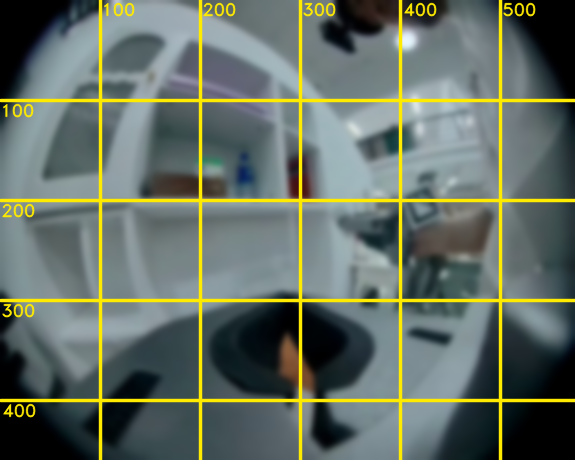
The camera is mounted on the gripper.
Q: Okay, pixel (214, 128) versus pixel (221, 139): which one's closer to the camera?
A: pixel (214, 128)
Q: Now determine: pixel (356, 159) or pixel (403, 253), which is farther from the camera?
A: pixel (356, 159)
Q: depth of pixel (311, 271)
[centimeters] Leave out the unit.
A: 76.1
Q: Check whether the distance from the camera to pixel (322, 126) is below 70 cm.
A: nope
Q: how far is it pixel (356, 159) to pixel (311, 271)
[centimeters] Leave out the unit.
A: 175.1
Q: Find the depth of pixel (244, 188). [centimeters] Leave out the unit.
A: 49.9
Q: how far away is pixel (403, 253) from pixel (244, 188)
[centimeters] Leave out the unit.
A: 52.6
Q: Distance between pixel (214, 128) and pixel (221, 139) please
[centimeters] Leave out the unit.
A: 8.0
